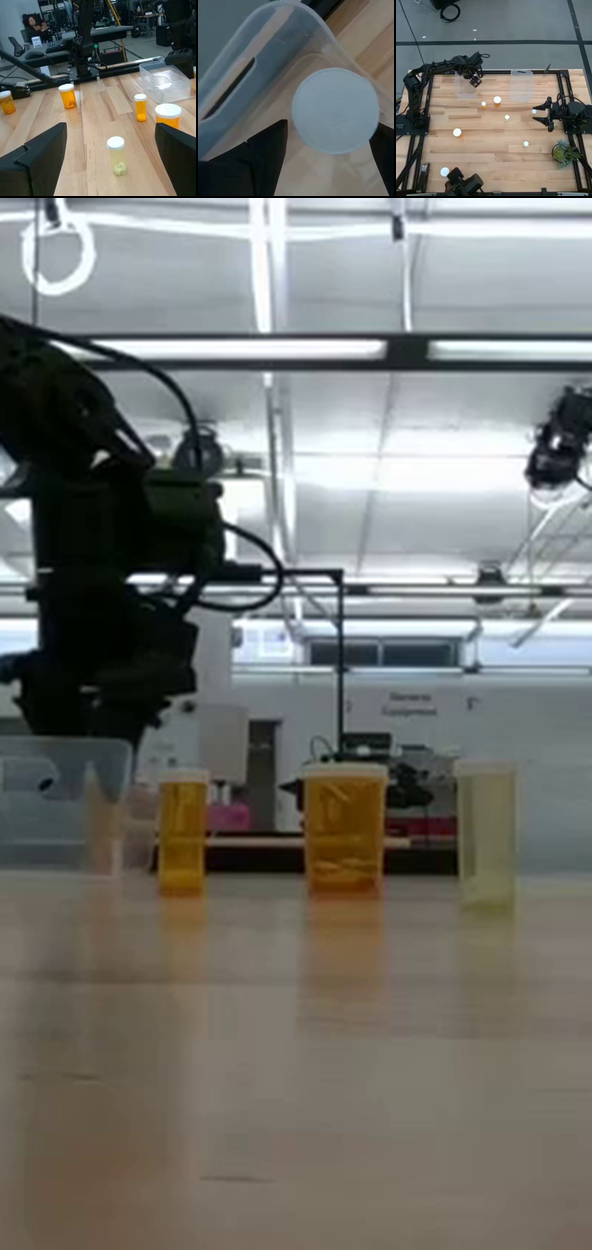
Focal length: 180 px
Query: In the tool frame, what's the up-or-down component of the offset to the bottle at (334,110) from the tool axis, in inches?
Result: up 1.0 in
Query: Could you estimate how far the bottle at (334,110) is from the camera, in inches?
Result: 3.0 in
